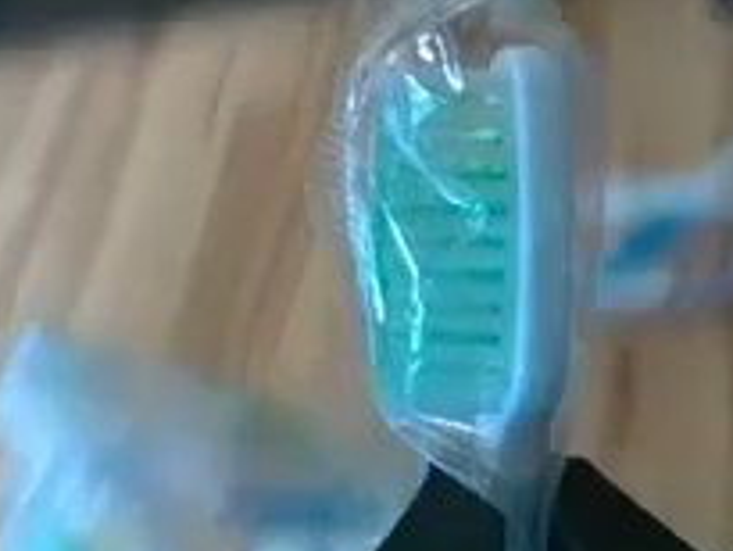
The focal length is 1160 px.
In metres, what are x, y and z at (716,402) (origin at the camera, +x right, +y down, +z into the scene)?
(0.135, 0.049, 0.438)

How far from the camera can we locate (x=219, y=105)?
65.0 cm

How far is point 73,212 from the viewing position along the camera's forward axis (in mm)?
642

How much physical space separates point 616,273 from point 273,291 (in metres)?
0.166

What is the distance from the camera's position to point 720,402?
0.438 meters

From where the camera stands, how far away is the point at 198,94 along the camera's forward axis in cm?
66.3

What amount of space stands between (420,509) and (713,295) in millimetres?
395

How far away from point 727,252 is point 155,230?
29.3 cm

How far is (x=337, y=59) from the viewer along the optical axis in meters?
0.638

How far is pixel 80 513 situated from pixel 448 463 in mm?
212

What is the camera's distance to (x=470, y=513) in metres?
0.092

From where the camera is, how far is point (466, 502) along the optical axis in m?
0.095

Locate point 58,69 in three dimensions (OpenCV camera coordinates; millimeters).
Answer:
(-189, -126, 727)

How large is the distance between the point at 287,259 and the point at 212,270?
41 millimetres

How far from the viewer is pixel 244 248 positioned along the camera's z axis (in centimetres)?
57.9

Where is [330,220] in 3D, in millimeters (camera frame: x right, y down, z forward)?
(-17, -27, 568)

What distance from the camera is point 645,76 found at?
55.0 cm
